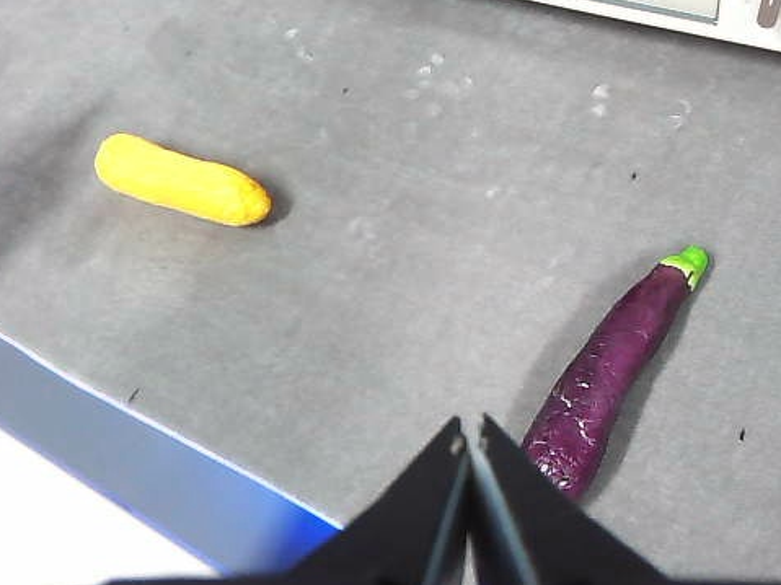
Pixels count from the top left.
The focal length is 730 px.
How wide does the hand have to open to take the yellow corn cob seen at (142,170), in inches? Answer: Something like 1.4 inches.
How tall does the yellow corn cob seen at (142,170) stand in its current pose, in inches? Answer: Its top is 1.5 inches up.
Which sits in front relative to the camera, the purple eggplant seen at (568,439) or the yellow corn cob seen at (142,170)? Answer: Going with the purple eggplant.
